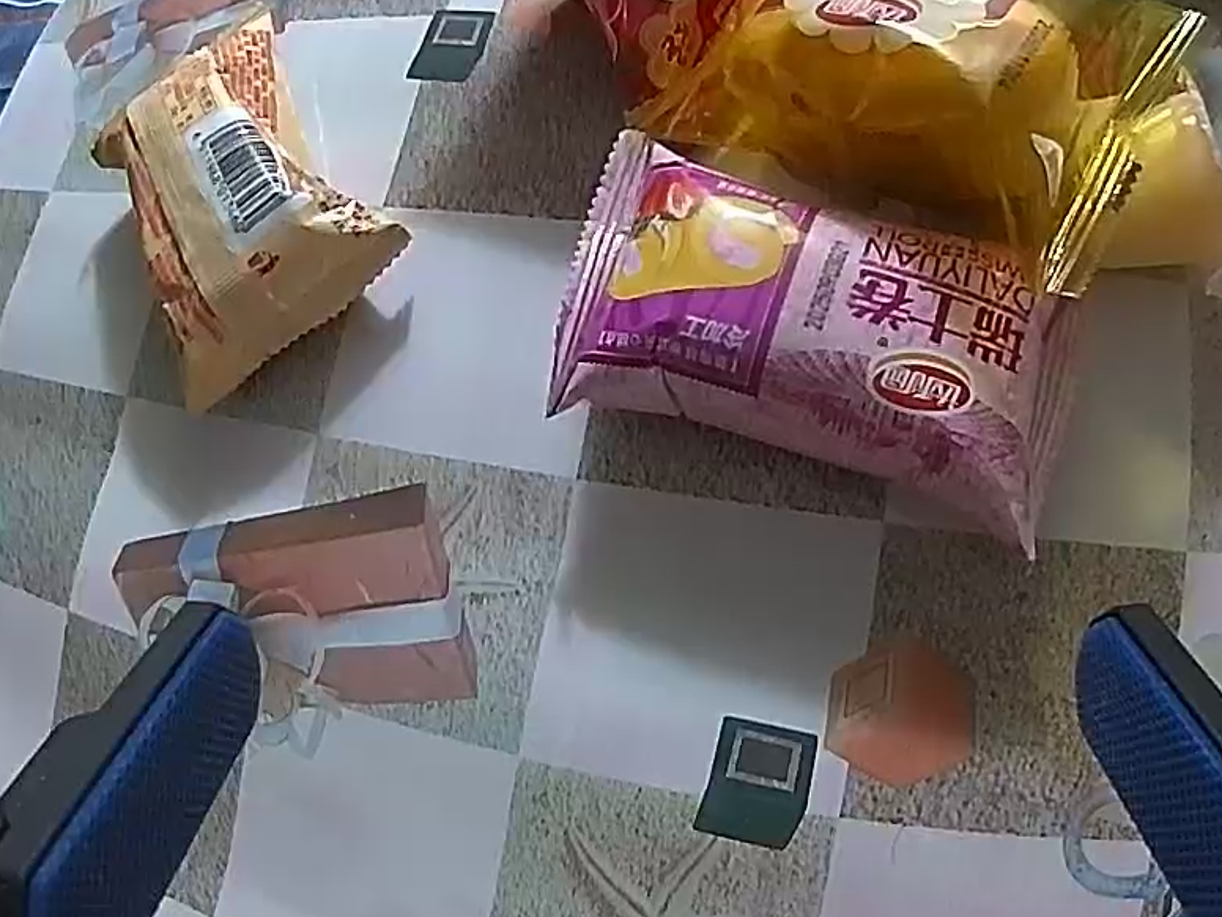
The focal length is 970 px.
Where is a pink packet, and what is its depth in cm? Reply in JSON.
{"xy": [888, 350], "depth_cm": 16.8}
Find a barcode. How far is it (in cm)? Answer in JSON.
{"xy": [241, 172], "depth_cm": 21.1}
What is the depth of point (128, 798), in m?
0.074
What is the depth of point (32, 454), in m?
0.235
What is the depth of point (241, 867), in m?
0.183
